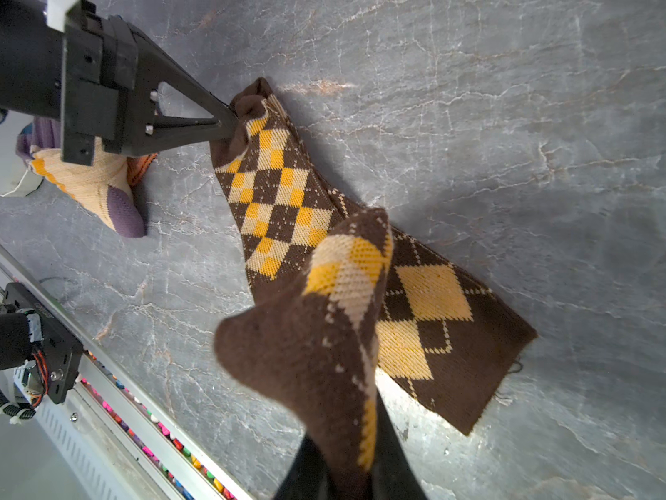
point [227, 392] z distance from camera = 24 cm.
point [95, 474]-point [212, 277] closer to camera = Point [212, 277].
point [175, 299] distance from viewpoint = 27 cm.
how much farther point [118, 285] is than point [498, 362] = 17 cm.
